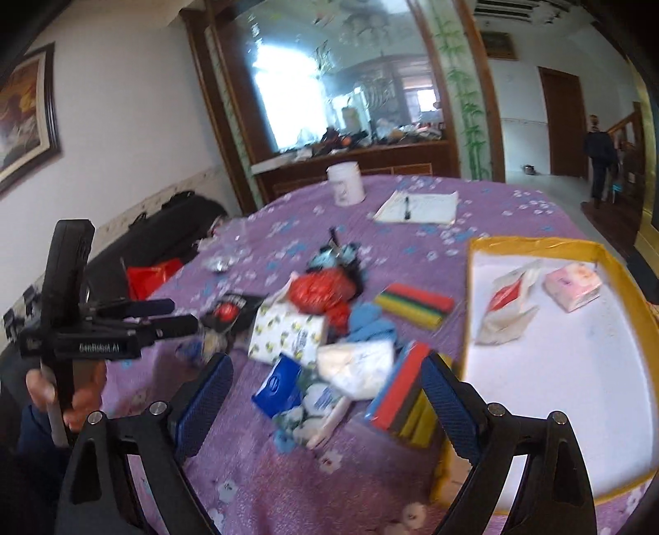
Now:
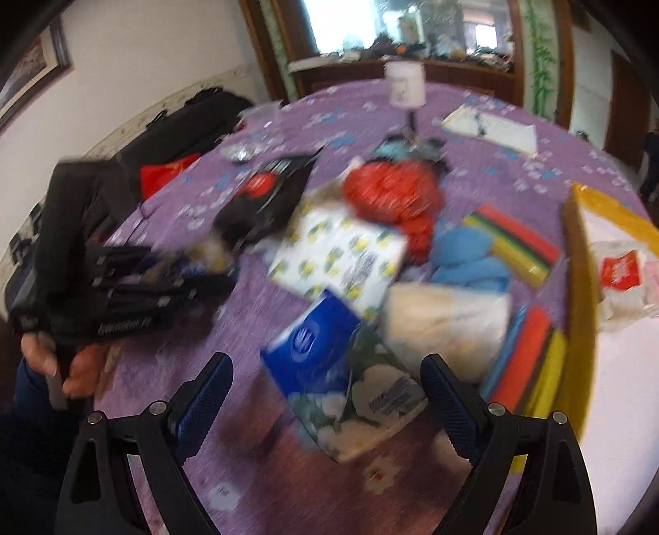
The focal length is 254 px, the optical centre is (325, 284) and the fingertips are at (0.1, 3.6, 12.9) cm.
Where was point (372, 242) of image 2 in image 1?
[304, 324]
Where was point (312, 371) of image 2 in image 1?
[281, 399]
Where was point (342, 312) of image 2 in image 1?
[294, 365]
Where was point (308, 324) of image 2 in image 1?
[275, 374]
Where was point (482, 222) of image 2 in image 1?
[389, 296]
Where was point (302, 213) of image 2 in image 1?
[262, 315]
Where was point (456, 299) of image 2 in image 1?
[358, 349]
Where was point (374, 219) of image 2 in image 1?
[308, 312]
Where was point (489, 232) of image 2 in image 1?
[393, 302]
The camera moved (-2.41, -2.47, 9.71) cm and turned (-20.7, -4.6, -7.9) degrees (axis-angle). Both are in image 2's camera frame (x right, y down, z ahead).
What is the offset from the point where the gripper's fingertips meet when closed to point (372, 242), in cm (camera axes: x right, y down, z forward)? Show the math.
In image 1: (304, 324)
Lens distortion: small
Without the rotation = (304, 324) rotated by (20.7, 4.6, 7.9) degrees = (326, 230)
Shift in x = 326 - 372 = -46 px
Pixels from centre = 326 - 325 = 1 px
Depth = (focal length × move right - pixels from centre × move ahead) / shift = (254 × (-2.41) - 1 × 9.71) / (-46) = (-612.14 - 9.71) / (-46) = -621.85 / (-46) = 13.5 cm
Right of the camera = (x - centre x) × depth / focal length = (372 - 325) × 13.5 / 254 = 2.5 cm
Down from the camera = (y - centre y) × depth / focal length = (242 - 284) × 13.5 / 254 = -2.2 cm
Offset = (right, down, depth) - fingertips = (2.5, -2.2, 13.5) - (0.1, 3.6, 12.9) = (2.4, -5.8, 0.6) cm
Would the fingertips close on that exact spot? no
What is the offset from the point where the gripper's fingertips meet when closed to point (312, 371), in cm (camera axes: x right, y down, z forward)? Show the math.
In image 1: (281, 399)
Lens distortion: too large to triangulate
Depth by eye ≈ 11.2 cm
Right of the camera ≈ -0.6 cm
Down from the camera ≈ 4.0 cm
Offset = (right, down, depth) - fingertips = (-0.6, 4.0, 11.2) - (0.1, 3.6, 12.9) = (-0.7, 0.4, -1.7) cm
Would the fingertips close on that exact spot? yes
